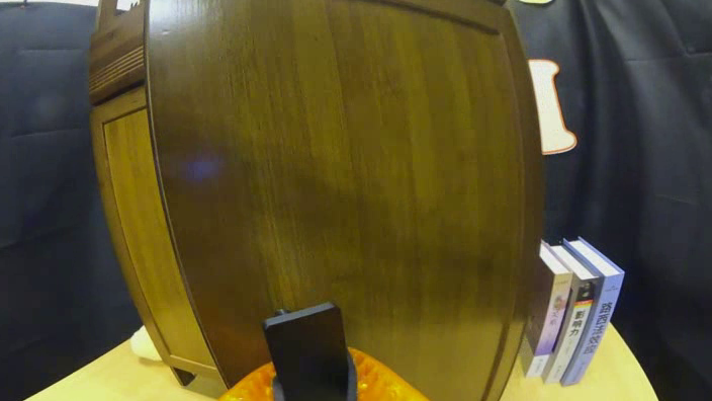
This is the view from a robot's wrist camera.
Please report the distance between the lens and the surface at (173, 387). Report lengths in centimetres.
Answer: 44.1 cm
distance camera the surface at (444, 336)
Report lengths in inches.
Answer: 9.1 in
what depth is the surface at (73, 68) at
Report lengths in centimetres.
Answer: 81.6 cm
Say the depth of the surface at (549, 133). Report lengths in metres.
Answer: 0.768 m
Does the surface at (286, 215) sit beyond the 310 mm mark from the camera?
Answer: nope
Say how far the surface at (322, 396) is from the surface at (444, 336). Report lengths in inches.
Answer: 5.8 in
